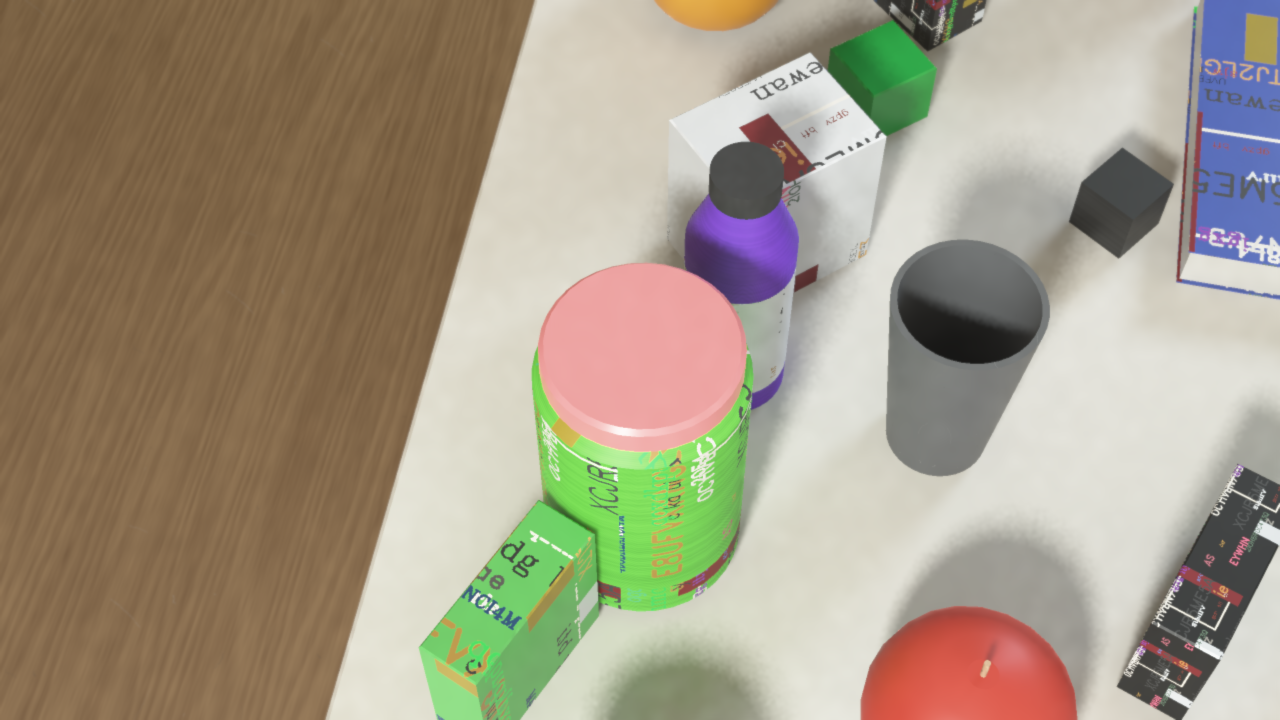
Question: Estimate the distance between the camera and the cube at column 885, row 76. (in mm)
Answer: Roughly 897 mm.

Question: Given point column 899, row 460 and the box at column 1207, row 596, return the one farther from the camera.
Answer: Point column 899, row 460.

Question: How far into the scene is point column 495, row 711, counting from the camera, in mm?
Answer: Roughly 718 mm.

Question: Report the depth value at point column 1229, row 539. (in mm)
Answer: Roughly 726 mm.

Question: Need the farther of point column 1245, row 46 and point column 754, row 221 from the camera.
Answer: Point column 1245, row 46.

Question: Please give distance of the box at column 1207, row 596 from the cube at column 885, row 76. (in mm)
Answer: Roughly 315 mm.

